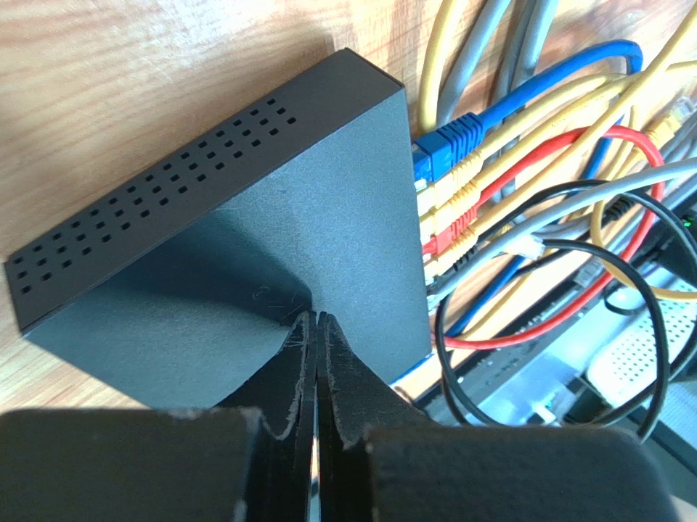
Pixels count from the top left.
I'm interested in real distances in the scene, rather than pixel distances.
spatial distance the spot at pixel <548, 336> to the spot at pixel <537, 28> = 42.5 centimeters
the spot at pixel <494, 403> compared to the spot at pixel <270, 193>, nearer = the spot at pixel <270, 193>
the spot at pixel <283, 228> depth estimate = 11.7 centimeters
proximity winner the spot at pixel <565, 376> vs the spot at pixel <593, 333> = the spot at pixel <593, 333>
d_depth(the spot at pixel <548, 336>, the spot at pixel <537, 28>) = 36.4 centimeters
